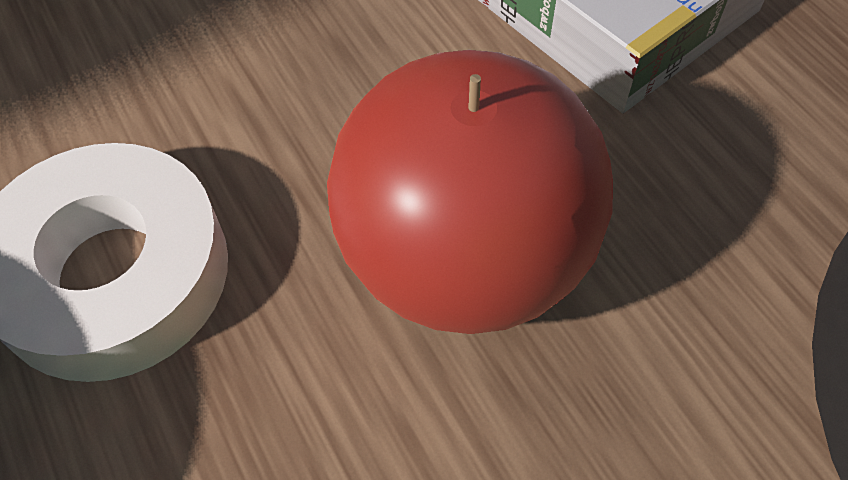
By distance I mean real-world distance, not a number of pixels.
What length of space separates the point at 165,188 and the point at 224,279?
0.106ft

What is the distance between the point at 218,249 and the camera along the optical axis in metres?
0.244

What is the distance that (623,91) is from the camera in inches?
10.84

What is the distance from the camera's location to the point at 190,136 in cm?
28.2

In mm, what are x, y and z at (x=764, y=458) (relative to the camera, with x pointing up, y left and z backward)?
(-59, -92, -222)

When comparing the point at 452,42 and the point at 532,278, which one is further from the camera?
the point at 452,42

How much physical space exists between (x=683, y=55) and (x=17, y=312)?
0.738 ft

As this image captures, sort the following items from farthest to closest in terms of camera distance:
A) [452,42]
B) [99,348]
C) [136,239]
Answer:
[452,42] > [136,239] > [99,348]

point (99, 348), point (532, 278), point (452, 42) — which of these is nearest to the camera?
point (532, 278)

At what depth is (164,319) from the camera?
8.89 inches

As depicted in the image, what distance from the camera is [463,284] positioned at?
0.641 feet

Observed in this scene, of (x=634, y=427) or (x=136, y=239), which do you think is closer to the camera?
(x=634, y=427)

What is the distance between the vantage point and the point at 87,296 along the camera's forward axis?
0.751 feet

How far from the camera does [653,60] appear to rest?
0.881 feet

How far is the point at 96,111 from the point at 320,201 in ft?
0.293

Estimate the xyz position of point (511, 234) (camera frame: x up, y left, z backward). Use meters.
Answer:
(0.001, -0.020, -0.190)

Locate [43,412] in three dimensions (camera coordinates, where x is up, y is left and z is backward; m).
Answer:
(-0.048, 0.107, -0.232)

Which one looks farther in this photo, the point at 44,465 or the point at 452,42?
the point at 452,42

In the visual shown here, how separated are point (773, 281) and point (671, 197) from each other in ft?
0.132

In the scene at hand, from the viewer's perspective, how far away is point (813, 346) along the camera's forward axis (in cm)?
23.7

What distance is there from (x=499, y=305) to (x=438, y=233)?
0.083 feet

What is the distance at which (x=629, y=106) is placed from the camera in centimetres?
28.2

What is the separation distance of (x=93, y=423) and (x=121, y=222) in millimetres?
64
